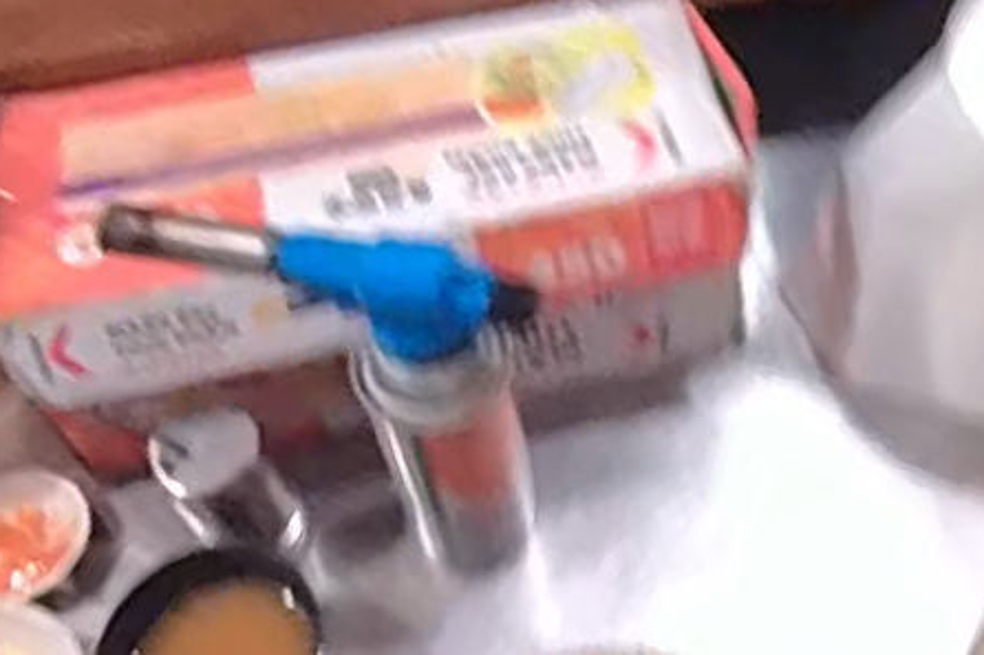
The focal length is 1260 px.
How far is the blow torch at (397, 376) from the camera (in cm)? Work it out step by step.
Edges: (112, 204), (495, 568)
Real size ~ 23.7 cm
Size in pixels = sqrt((495 - 112)**2 + (568 - 204)**2) = 528 px
Depth = focal length * real size / size in pixels = 1260 * 23.7 / 528 = 56.6 cm
